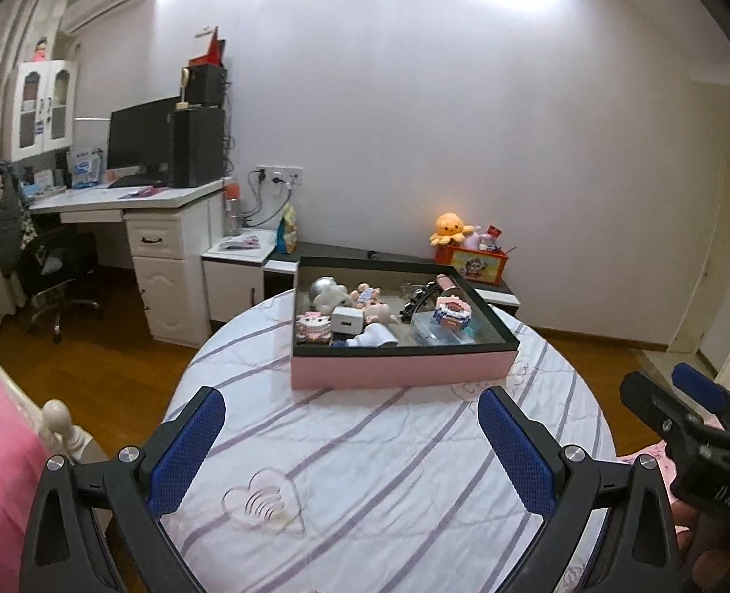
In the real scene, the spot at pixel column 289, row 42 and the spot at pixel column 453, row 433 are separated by sixty-five inches, point to point.
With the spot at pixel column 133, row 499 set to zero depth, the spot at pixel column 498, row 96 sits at forty-five inches.
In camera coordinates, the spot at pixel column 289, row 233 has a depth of fifty-five inches.
